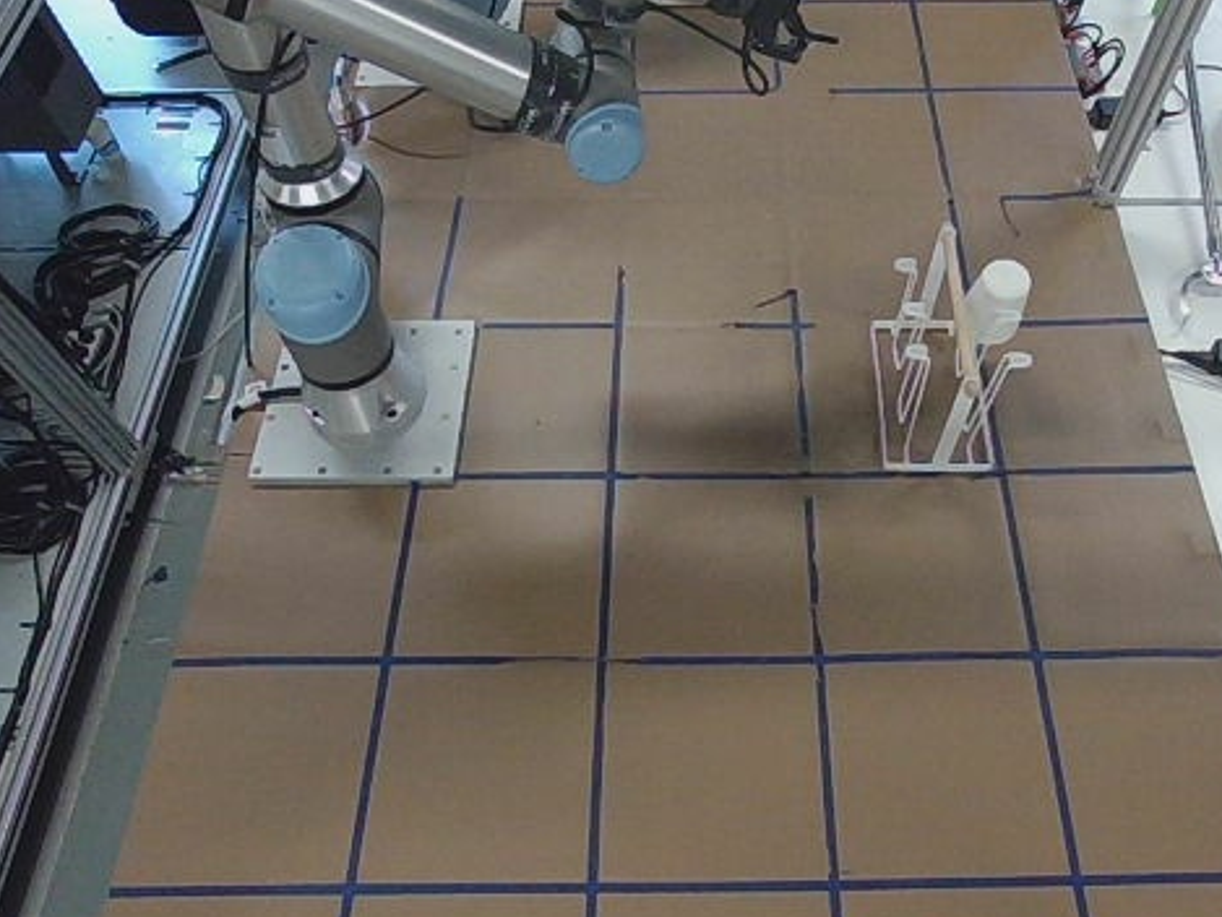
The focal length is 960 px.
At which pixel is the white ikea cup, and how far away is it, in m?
(999, 298), 1.116 m
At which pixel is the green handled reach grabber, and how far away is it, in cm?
(1215, 269), 141.9 cm
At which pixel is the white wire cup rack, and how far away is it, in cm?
(936, 392), 123.0 cm
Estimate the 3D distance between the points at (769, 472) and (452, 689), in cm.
45.1
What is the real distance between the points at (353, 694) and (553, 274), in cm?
63.6
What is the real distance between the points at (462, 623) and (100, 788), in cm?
118.5
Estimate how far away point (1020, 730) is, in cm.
102.0
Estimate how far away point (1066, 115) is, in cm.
150.2
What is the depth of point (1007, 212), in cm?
139.6
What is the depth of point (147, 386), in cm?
207.8
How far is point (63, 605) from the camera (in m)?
1.817
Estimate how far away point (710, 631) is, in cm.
107.9
